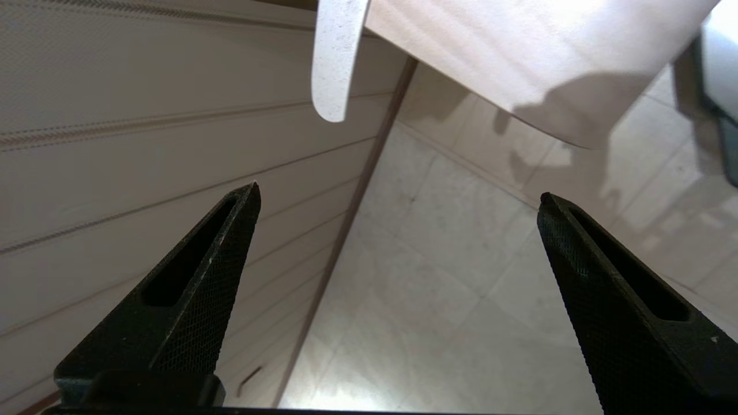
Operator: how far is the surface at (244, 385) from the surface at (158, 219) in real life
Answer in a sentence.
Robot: Between the surface at (158, 219) and the surface at (244, 385), the distance is 90.3 cm.
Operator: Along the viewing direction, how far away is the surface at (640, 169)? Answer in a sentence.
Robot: The distance between the lens and the surface at (640, 169) is 76.6 cm.
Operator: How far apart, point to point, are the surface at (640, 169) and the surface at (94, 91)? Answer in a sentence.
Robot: distance from the surface at (640, 169) to the surface at (94, 91) is roughly 92.4 cm
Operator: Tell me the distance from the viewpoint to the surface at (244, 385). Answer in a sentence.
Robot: Along the camera's viewing axis, the surface at (244, 385) is 124.7 cm out.
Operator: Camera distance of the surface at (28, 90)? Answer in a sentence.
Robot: In this image, the depth of the surface at (28, 90) is roughly 33.7 cm.
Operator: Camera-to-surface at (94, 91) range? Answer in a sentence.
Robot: Measured from the camera, the surface at (94, 91) is 38.3 cm away.
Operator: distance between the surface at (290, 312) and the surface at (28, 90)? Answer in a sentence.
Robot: Going straight from the surface at (290, 312) to the surface at (28, 90) covers 100.0 cm.
